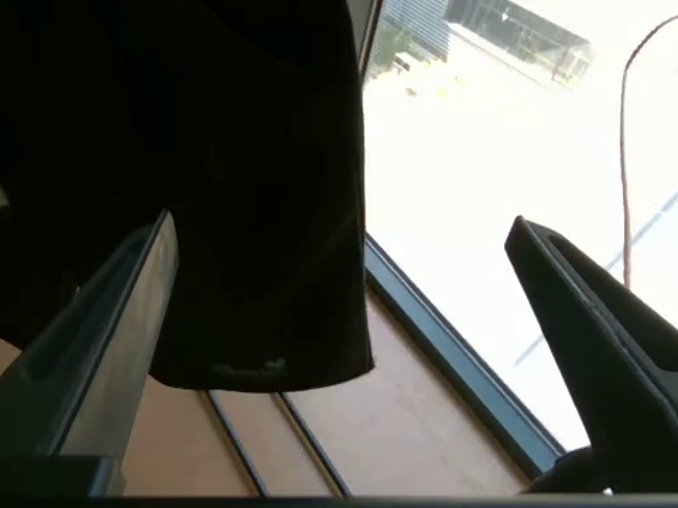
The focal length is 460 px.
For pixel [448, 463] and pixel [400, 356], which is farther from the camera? pixel [400, 356]
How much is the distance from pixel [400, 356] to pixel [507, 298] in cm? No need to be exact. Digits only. 33
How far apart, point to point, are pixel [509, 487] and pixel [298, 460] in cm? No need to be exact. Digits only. 51
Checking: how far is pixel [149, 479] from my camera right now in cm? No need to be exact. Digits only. 99
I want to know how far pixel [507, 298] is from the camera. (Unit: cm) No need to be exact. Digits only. 124
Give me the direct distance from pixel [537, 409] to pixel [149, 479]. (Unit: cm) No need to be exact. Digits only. 97
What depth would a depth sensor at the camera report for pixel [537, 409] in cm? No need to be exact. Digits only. 121
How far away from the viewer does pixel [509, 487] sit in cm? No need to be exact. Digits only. 111
